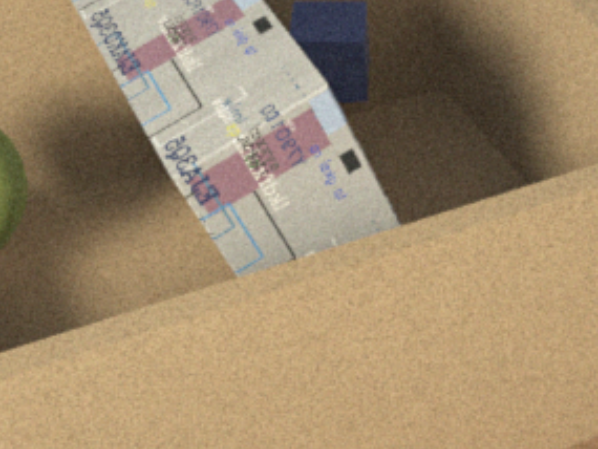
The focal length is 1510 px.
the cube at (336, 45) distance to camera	657 mm
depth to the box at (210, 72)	505 mm
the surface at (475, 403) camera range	540 mm
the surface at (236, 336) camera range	482 mm
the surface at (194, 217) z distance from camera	708 mm
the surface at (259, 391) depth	498 mm
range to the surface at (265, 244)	502 mm
